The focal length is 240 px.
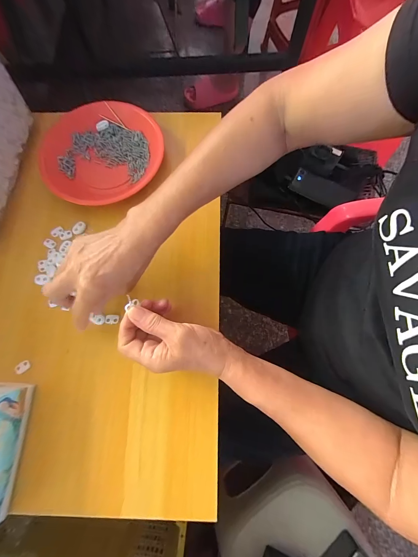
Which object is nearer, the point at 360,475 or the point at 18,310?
the point at 360,475

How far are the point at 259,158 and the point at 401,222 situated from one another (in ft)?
0.563

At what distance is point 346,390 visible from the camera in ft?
1.084

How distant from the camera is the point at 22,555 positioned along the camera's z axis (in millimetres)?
500

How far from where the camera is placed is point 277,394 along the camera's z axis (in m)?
0.270

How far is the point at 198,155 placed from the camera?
27.5 centimetres

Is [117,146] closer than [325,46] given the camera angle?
Yes

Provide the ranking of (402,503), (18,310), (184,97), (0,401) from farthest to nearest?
(184,97) > (18,310) > (0,401) > (402,503)

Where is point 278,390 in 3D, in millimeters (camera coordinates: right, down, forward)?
(78, 126, 274)

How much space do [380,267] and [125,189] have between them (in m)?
0.365

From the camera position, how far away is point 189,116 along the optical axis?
443 mm

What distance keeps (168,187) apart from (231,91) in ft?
3.595

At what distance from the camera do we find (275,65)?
0.553m

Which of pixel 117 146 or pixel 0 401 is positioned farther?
pixel 117 146

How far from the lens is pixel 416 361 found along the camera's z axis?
0.186 m

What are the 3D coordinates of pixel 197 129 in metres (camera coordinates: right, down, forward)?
(-0.021, -0.281, 0.460)

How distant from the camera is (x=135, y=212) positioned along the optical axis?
27.8cm

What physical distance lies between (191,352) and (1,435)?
23.2 cm

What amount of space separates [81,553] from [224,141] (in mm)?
826

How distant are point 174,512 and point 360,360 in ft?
0.911

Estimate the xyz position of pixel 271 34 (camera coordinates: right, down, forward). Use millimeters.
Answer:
(277, -1081, 1077)

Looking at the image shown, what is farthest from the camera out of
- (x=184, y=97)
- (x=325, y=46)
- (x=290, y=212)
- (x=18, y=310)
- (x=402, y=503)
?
(x=184, y=97)

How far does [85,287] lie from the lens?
10.36 inches
